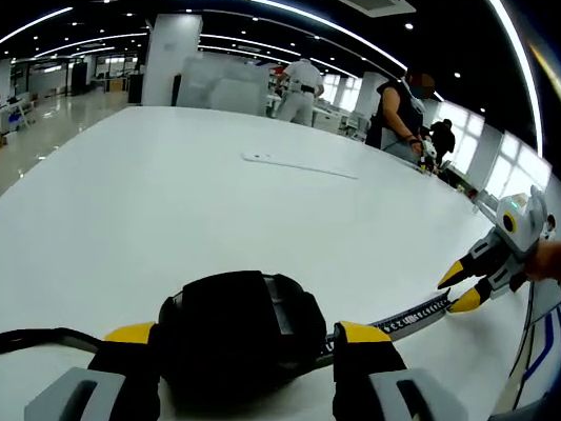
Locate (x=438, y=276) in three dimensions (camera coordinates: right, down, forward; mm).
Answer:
(266, 102, 290)

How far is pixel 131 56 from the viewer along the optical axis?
339.0cm

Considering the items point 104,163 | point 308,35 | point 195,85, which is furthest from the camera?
point 308,35

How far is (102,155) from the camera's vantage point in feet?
1.06

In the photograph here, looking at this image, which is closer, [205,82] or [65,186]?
[65,186]

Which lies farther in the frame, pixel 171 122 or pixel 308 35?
pixel 308 35

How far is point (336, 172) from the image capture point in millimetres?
552

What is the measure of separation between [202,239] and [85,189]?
0.20m

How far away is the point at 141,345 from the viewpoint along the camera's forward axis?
6.5 centimetres

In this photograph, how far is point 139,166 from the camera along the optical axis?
12.48 inches

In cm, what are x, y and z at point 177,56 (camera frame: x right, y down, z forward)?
(-186.4, -303.2, 319.2)

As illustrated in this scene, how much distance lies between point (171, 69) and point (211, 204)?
4507 mm

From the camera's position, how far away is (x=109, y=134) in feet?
1.41

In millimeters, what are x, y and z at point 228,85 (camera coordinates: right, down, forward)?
(-236, -618, 951)

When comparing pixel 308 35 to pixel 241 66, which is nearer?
pixel 241 66

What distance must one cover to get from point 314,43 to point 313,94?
12.857 ft

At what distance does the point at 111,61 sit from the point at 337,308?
20.399 ft

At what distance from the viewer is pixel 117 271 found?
153mm

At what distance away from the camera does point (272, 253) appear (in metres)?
0.24

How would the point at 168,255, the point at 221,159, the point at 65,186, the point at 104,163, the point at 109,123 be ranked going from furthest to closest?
1. the point at 109,123
2. the point at 221,159
3. the point at 104,163
4. the point at 65,186
5. the point at 168,255

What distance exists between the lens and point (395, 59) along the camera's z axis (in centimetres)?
378.5

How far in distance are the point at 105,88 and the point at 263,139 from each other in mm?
5707

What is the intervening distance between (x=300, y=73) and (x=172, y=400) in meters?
2.73
